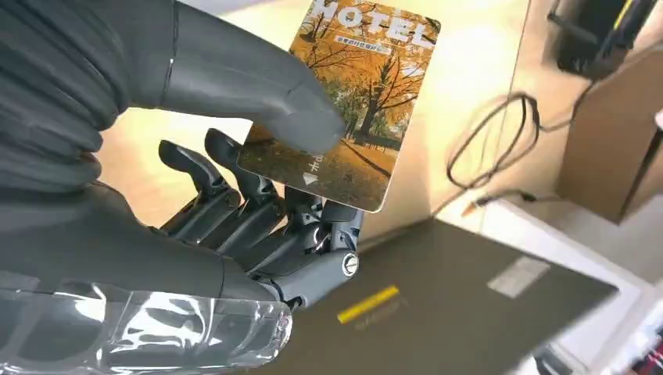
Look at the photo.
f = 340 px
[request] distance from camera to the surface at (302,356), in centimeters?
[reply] 35 cm or so.
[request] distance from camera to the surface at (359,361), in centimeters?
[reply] 32 cm or so.
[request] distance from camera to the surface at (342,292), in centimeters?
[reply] 43 cm or so.
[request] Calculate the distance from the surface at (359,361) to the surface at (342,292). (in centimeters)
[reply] About 11 cm.
